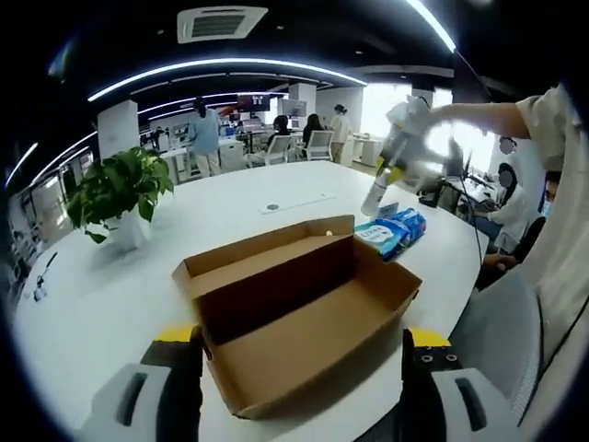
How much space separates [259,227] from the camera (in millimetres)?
526

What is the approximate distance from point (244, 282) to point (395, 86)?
535.6cm

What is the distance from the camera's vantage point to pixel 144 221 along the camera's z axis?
0.445m

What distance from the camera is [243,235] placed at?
493 mm

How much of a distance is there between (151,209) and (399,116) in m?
0.589

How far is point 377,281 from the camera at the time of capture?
32.2 centimetres

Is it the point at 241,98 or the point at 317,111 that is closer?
the point at 241,98

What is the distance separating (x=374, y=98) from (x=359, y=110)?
0.585 meters

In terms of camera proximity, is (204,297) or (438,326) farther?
(438,326)

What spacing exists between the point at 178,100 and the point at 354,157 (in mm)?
5407

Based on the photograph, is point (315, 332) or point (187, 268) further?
point (187, 268)

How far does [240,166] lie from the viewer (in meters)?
2.838

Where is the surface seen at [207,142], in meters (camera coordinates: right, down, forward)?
(-1.305, -1.321, 2.165)

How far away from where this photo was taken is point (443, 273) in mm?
384

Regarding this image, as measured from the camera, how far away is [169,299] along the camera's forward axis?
0.300 meters

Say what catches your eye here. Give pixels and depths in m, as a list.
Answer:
- open shoe box (298, 318): 0.295 m

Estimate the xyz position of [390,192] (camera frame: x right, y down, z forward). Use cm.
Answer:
(40.6, -21.7, 82.4)

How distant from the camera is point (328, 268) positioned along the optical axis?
338 millimetres
